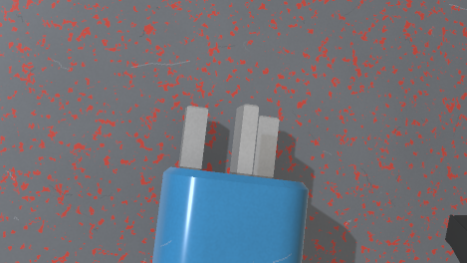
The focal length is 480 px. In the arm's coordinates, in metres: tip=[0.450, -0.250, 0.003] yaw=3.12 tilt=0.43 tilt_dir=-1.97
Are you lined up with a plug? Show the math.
Plug: pixel (229, 222)
Where the gripper would land: (189, 220)
Gap right in the image ≈ 0.010 m
Gap up in the image ≈ -0.001 m
Image right, in the arm's axes = (cos(yaw), sin(yaw)) = (cos(3.12), sin(3.12)) = (-1.000, 0.022)
Image up, in the arm's axes = (-sin(yaw), cos(yaw)) = (-0.022, -1.000)
Move = gap right × image right + gap up × image up = 0.010 × (-1.000, 0.022) + (-0.001) × (-0.022, -1.000) = (-0.010, 0.001) m
Goal = tip + move = (0.450, -0.250) + (-0.010, 0.001) = (0.440, -0.249) m
Length of the move = √((-0.010)² + 0.001²) = 0.010 m
Lined up (within 0.02 m)? 0.010 < 0.02, so yes
